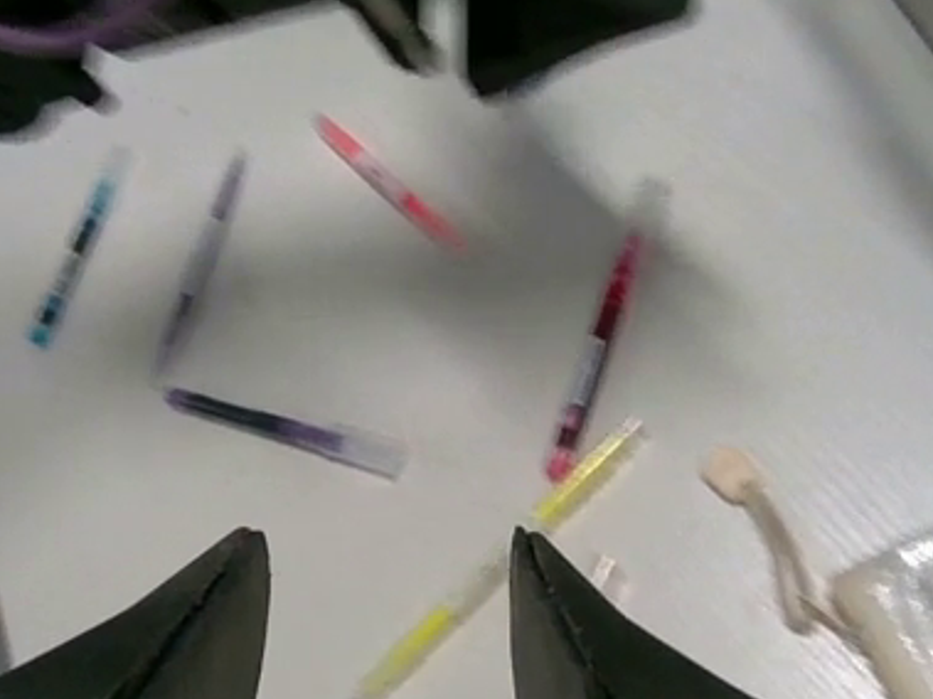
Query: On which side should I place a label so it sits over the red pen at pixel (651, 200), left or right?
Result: Right
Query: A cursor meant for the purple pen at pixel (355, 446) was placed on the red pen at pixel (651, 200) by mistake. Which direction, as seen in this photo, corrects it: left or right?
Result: Left
